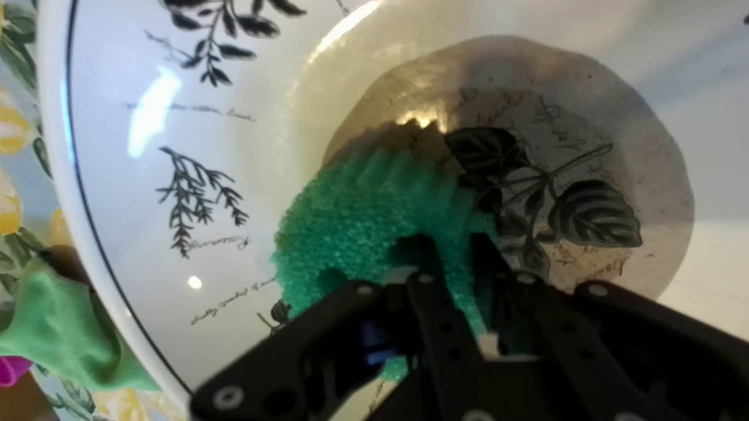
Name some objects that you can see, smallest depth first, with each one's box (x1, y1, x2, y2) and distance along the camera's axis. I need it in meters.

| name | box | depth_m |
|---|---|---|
| white ceramic bowl | [39, 0, 749, 403] | 0.156 |
| green cloth | [0, 258, 159, 391] | 0.318 |

